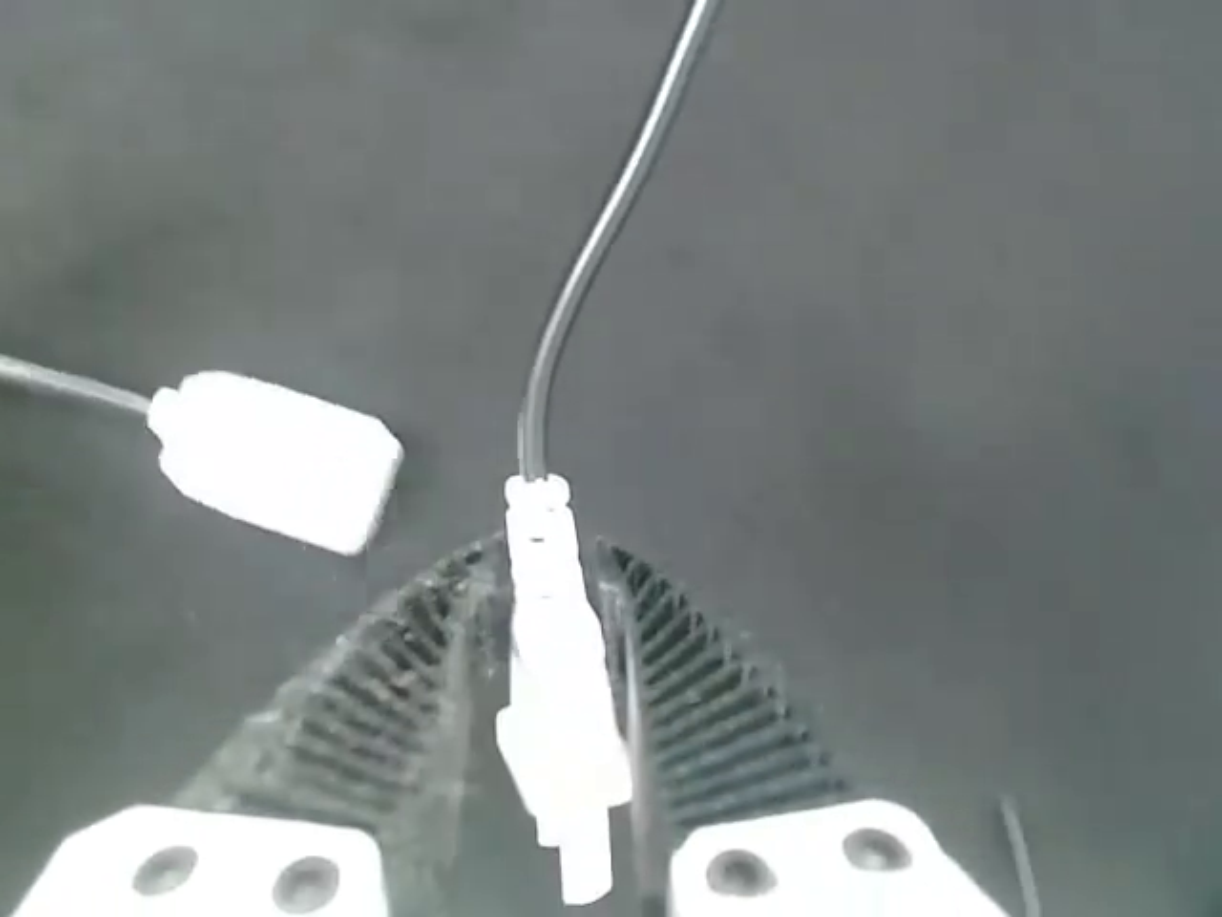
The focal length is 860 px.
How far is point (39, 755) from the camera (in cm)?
25.0
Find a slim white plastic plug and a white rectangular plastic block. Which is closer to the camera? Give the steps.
Slim white plastic plug: at (554, 707), depth ≈ 11.7 cm
White rectangular plastic block: at (277, 459), depth ≈ 22.4 cm
Compare the depths: 11.7 < 22.4
Answer: slim white plastic plug
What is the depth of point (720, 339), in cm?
23.6
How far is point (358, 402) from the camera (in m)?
0.23
